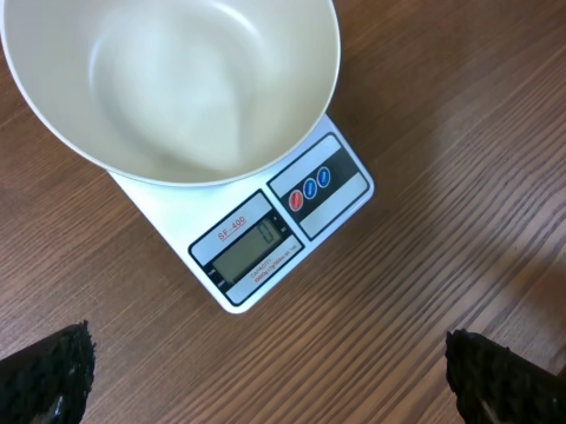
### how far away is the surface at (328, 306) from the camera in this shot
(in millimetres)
299 millimetres

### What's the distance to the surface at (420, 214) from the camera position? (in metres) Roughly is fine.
0.33 metres

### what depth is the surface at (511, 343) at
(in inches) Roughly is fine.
13 inches

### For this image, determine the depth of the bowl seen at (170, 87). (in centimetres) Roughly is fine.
25 centimetres

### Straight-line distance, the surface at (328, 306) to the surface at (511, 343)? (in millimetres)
173 millimetres

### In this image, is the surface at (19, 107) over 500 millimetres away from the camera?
nope

